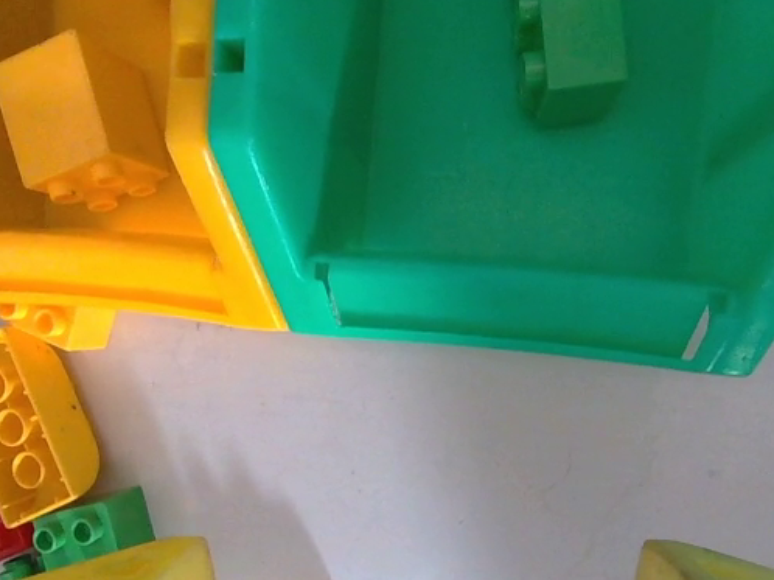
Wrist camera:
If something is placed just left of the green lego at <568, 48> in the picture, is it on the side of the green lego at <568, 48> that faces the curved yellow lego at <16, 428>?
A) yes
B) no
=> A) yes
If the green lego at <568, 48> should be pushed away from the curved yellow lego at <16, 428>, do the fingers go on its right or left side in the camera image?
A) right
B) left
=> B) left
